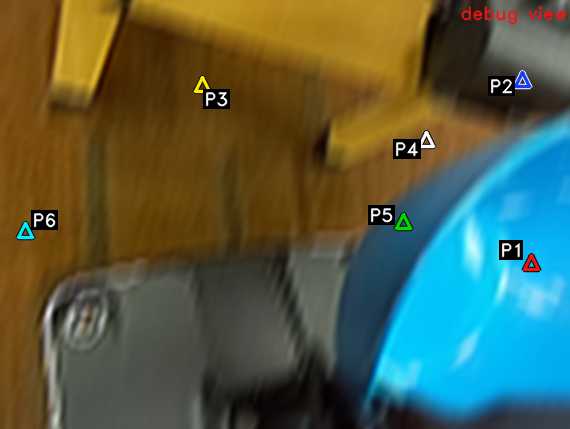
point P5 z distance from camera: 208 millimetres.
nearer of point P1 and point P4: Point P1.
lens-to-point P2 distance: 336 millimetres.
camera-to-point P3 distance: 1079 millimetres.
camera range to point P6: 837 millimetres.
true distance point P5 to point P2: 214 millimetres.
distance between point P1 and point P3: 1006 millimetres.
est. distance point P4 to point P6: 1249 millimetres.
